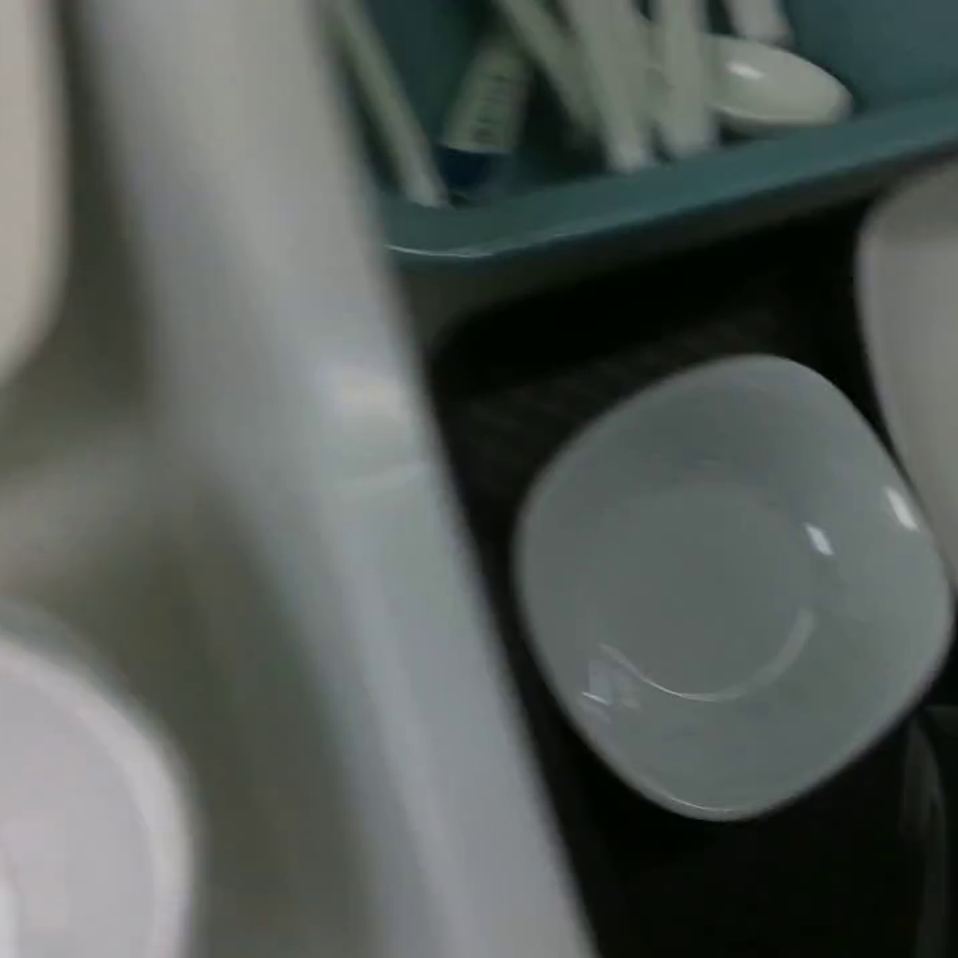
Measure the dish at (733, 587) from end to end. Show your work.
Physical span ≈ 12.2 cm
Endpoints: (614, 410), (842, 765)
Span in pixels = √((842 - 614)² + (765 - 410)²) = 422 px
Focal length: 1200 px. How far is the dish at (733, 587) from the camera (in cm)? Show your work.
Distance from the camera = focal length · physical span / span in pixels = 1200 · 12.2 / 422 = 34.7 cm
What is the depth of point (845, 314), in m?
0.39
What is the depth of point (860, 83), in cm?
39.3
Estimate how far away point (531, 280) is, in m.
0.37
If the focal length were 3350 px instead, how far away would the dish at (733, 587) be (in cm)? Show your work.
Distance from the camera = focal length · physical span / span in pixels = 3350 · 12.2 / 422 = 96.8 cm
